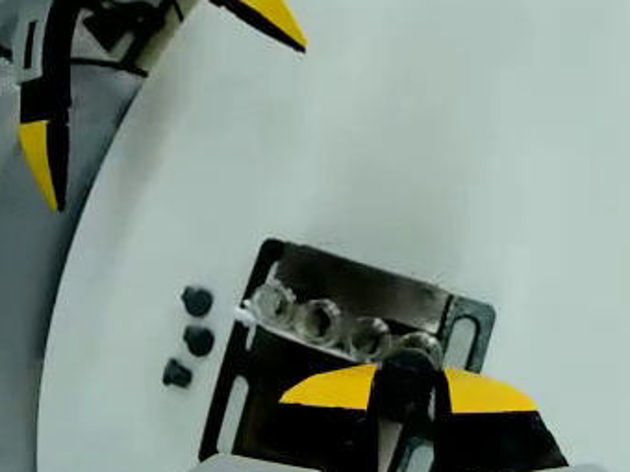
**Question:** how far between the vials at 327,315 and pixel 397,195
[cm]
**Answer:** About 8.9cm.

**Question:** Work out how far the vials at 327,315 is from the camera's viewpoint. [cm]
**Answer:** About 17.1cm.

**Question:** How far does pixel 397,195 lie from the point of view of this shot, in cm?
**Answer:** About 22.3cm.

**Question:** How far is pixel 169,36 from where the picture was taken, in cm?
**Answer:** About 128.9cm.

